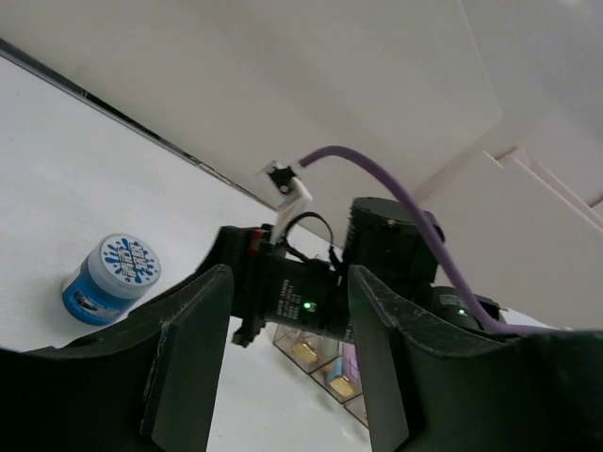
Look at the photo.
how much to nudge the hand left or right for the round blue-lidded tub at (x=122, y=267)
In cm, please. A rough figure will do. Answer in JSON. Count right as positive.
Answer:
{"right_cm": -16}
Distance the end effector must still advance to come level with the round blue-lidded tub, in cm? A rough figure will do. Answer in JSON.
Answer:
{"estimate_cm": 10}
